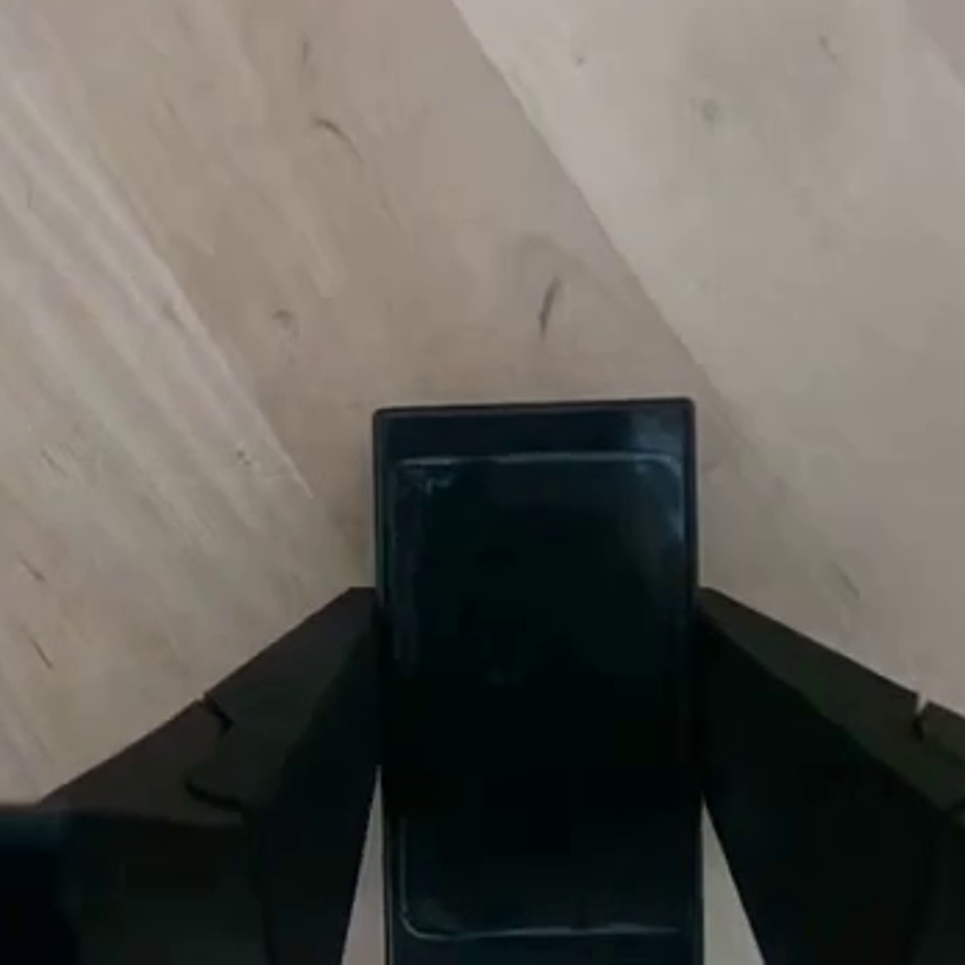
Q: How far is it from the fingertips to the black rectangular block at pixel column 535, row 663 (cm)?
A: around 1.9 centimeters
